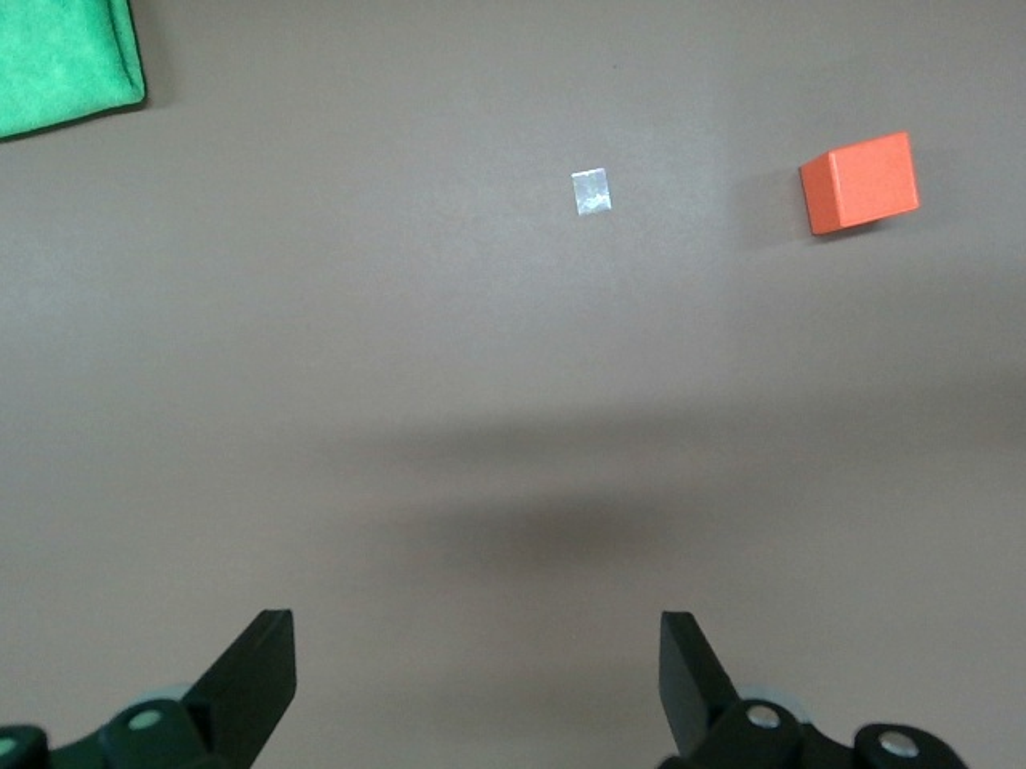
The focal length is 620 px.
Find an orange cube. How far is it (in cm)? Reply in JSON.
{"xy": [860, 183], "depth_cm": 39.0}
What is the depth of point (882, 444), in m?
0.457
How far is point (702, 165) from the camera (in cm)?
44.0
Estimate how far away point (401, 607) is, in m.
0.501
